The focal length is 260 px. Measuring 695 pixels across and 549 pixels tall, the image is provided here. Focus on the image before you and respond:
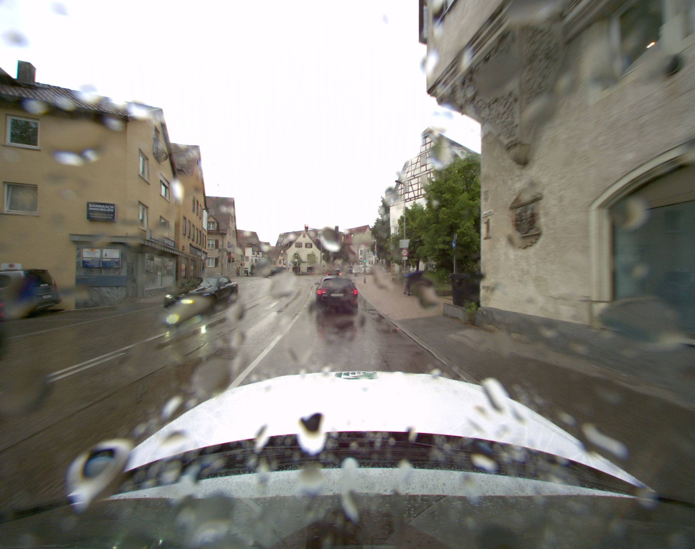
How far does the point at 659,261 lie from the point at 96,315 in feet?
50.0

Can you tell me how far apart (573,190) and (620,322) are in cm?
215

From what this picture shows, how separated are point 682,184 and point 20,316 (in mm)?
9422

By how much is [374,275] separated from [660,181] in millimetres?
32146

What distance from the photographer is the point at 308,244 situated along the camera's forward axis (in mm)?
70870

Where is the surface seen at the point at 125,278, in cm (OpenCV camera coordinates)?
(-1073, 28, 1231)

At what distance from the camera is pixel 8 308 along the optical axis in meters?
3.91

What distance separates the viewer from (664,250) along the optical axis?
374cm

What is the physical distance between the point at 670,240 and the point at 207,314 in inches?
502

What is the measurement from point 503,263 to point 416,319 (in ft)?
10.5

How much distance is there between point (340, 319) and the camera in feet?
32.0

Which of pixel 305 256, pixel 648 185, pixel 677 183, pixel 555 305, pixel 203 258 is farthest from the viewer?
pixel 305 256

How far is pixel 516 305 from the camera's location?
5644 mm

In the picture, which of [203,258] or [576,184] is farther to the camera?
[203,258]

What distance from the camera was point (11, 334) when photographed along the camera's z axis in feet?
13.2

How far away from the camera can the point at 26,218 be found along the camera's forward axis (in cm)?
1108

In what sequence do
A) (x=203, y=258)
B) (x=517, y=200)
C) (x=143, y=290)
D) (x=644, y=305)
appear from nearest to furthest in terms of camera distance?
(x=644, y=305)
(x=517, y=200)
(x=143, y=290)
(x=203, y=258)

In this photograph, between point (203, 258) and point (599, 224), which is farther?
point (203, 258)

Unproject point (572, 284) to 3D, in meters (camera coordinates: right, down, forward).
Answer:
(3.72, 0.19, 4.39)

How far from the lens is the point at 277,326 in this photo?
7720 mm

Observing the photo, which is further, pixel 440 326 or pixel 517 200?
pixel 440 326

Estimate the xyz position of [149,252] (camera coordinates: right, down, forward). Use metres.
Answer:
(-11.66, -1.14, 14.91)

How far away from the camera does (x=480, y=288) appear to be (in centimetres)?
679
